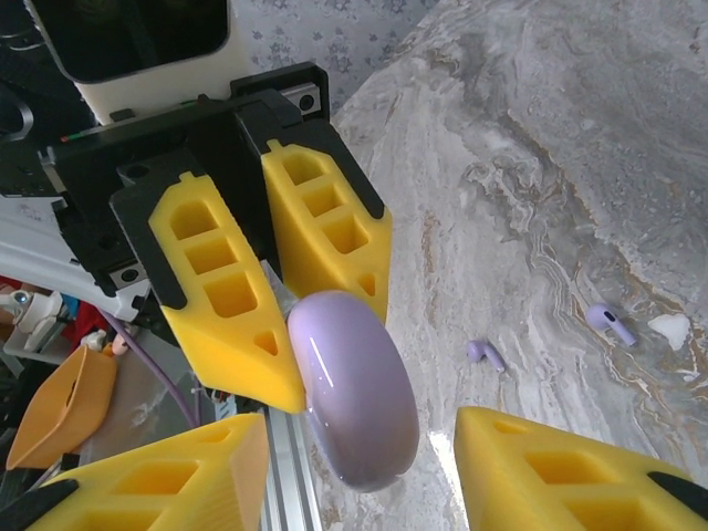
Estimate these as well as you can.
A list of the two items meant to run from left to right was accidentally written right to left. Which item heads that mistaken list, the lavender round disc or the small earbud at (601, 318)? The small earbud
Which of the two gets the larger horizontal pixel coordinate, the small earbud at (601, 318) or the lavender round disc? The small earbud
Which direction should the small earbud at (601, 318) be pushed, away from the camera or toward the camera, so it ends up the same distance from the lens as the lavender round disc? Toward the camera
